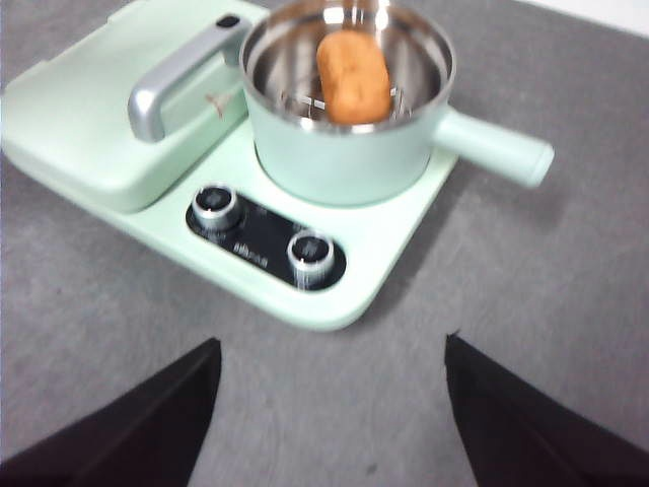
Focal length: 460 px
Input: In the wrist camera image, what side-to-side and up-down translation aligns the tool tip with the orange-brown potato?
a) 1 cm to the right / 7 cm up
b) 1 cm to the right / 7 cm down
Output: a) 1 cm to the right / 7 cm up
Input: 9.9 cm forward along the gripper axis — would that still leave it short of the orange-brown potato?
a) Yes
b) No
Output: a) Yes
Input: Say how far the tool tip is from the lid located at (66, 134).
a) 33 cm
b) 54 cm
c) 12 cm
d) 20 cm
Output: a) 33 cm
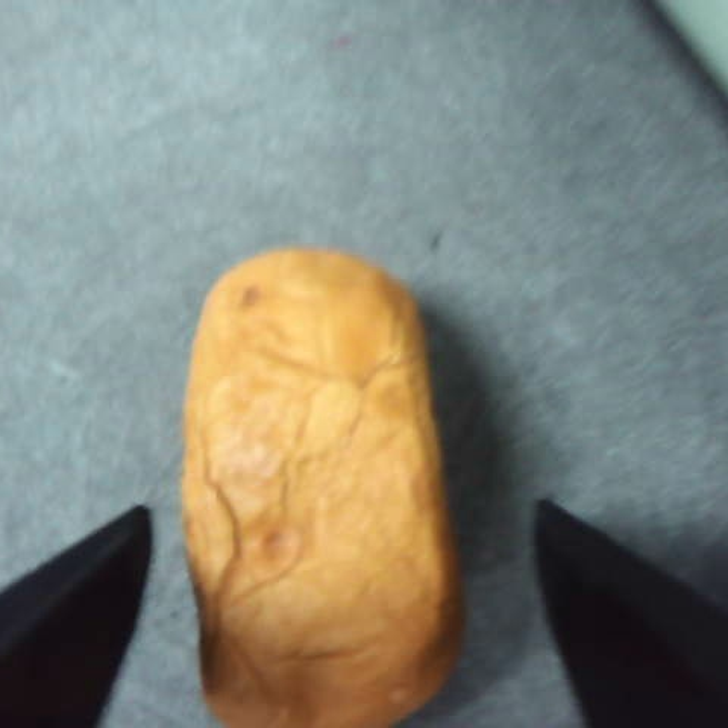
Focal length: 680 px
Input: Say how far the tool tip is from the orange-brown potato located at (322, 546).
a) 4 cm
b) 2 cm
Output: b) 2 cm
